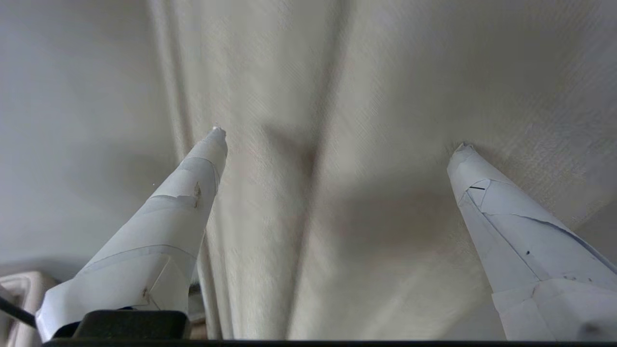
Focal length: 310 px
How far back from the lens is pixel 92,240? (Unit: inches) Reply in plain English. The depth at pixel 92,240 is 26.8 inches.
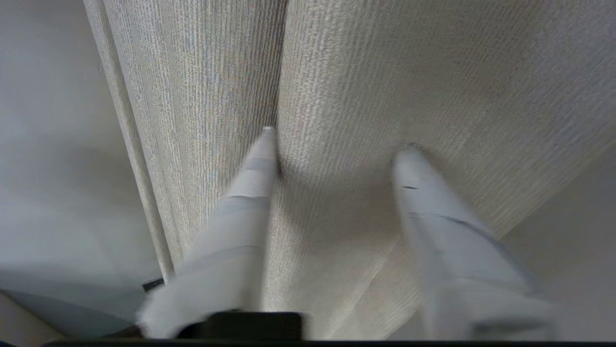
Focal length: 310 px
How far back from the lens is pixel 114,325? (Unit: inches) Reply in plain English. The depth at pixel 114,325 is 40.0 inches.
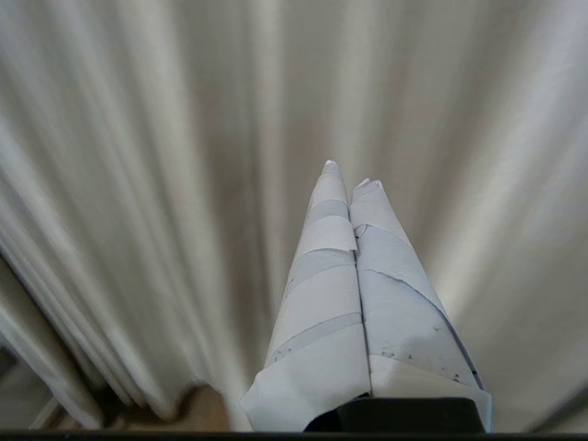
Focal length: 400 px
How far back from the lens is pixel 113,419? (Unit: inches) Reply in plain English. The depth at pixel 113,419 is 45.1 inches.
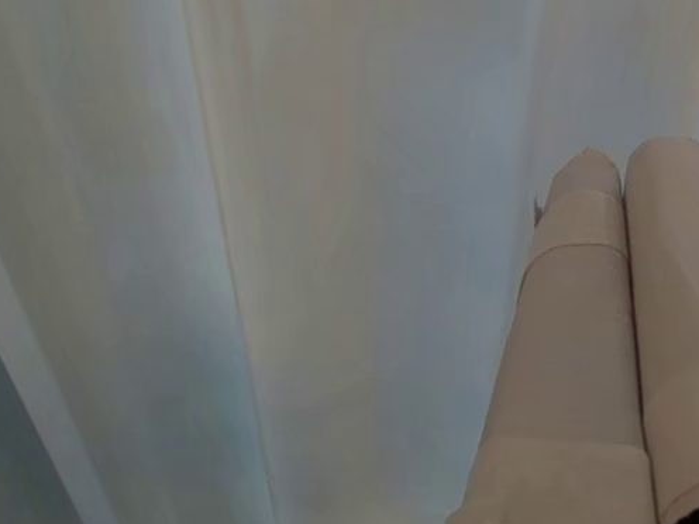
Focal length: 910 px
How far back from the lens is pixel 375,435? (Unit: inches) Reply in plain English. The depth at pixel 375,435 is 26.8 inches.
